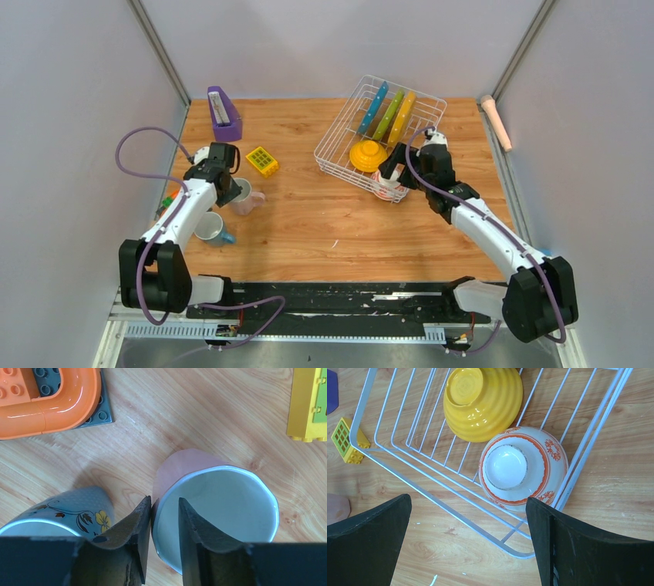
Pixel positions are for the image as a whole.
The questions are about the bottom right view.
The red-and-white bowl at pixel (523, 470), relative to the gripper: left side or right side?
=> Going by the photo, right.
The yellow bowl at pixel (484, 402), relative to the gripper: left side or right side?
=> Going by the photo, right.
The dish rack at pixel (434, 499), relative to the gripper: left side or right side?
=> Going by the photo, left.
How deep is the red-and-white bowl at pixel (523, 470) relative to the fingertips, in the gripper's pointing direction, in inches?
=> I'd say 1.9 in.
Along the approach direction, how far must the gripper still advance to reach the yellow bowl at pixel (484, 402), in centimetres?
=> Around 14.3 cm to go.
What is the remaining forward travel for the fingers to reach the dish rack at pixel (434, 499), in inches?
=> The dish rack at pixel (434, 499) is 1.4 in ahead.
